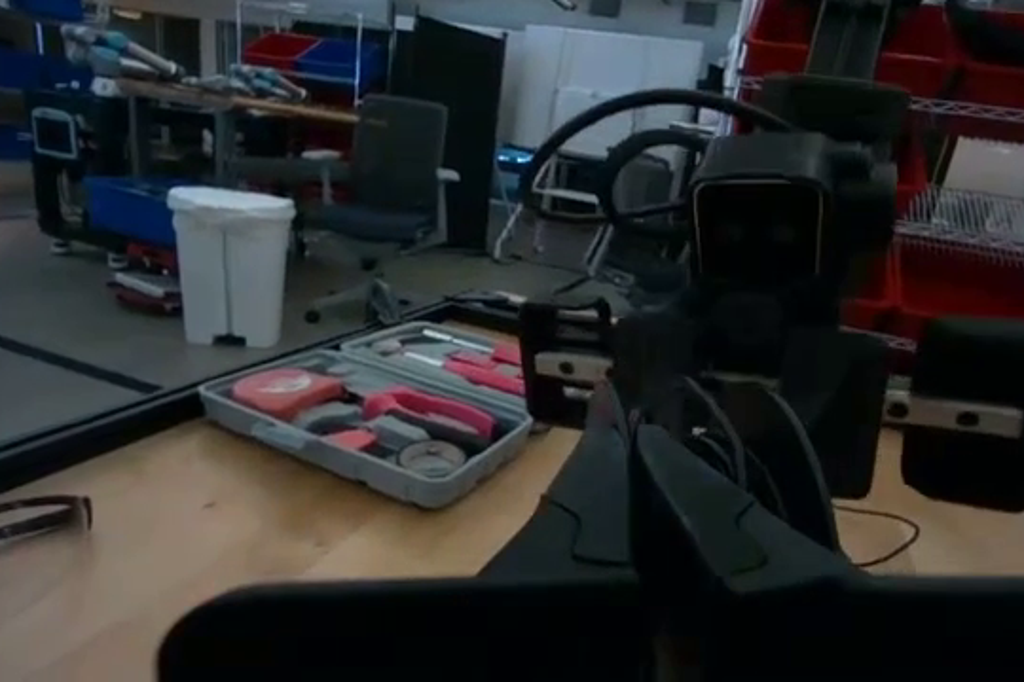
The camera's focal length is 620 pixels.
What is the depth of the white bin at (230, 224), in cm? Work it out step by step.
Real size ~ 59.2 cm
Edges: (222, 336), (232, 190)
Size in pixels = sqrt((232 - 222)**2 + (336 - 190)**2) = 146 px
Depth = focal length * real size / size in pixels = 620 * 59.2 / 146 = 251.4 cm
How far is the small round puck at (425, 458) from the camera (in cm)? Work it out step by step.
Real size ~ 4.1 cm
Edges: (397, 458), (465, 458)
Size in pixels = 465 - 397 = 68 px
Depth = focal length * real size / size in pixels = 620 * 4.1 / 68 = 37.4 cm
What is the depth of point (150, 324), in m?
2.615
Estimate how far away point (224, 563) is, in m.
0.291
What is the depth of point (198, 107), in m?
3.170
